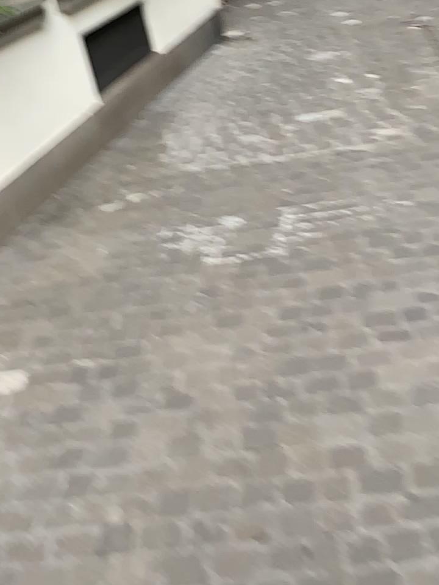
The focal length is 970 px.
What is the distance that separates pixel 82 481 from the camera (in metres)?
2.45

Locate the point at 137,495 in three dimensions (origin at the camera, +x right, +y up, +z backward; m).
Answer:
(-0.20, -0.48, -2.36)

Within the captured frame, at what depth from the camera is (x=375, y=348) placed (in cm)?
279

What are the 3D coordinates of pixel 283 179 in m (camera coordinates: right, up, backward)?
(0.28, 0.49, -4.19)

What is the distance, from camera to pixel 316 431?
8.14ft

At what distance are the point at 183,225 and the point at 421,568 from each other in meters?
2.12

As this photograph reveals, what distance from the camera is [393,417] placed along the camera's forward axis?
247 cm

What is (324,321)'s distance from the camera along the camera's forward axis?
2976 millimetres

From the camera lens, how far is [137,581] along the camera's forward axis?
2.09 m

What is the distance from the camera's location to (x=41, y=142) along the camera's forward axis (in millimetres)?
4481

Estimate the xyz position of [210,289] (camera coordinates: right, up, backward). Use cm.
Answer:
(-3, 1, -331)

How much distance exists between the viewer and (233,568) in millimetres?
2084

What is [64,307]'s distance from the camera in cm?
337
